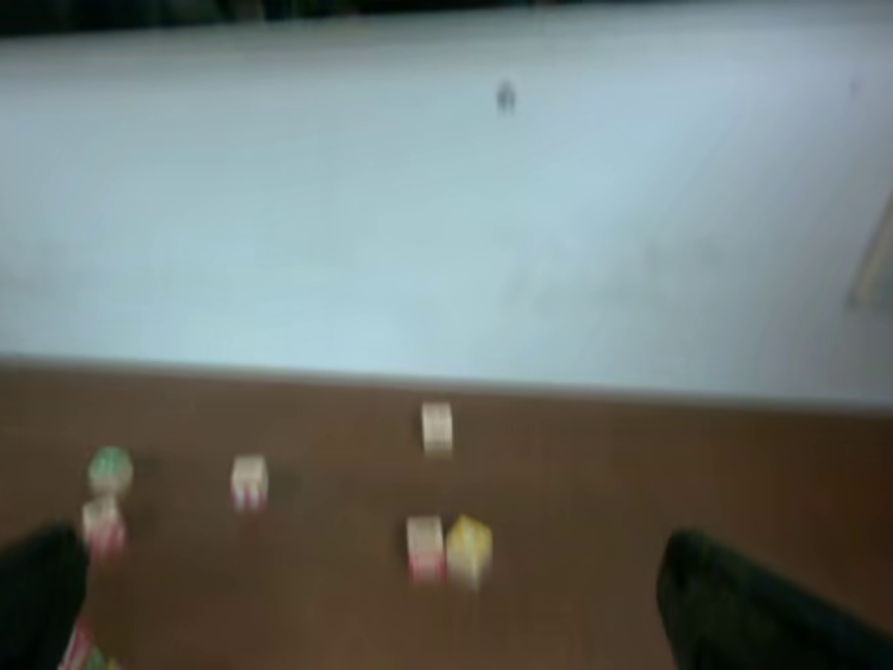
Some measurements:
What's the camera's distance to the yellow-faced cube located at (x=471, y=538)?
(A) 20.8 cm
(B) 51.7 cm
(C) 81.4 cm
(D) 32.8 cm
B
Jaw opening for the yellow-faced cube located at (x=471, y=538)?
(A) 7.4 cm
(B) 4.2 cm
B
